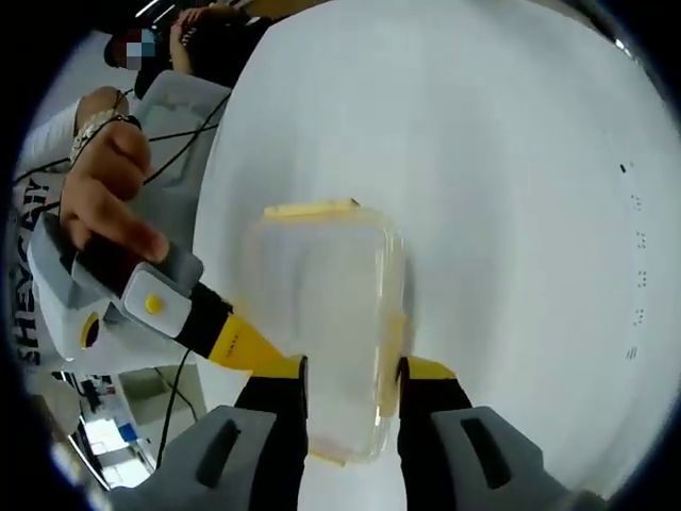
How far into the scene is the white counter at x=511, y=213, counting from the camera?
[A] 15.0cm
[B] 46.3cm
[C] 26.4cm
[A]
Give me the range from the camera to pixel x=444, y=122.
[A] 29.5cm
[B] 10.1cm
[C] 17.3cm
[C]
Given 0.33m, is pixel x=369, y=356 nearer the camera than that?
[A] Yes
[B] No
[A]
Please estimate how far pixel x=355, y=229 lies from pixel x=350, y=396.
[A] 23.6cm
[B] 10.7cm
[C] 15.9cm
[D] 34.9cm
[C]
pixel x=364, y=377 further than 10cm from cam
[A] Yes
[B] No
[A]
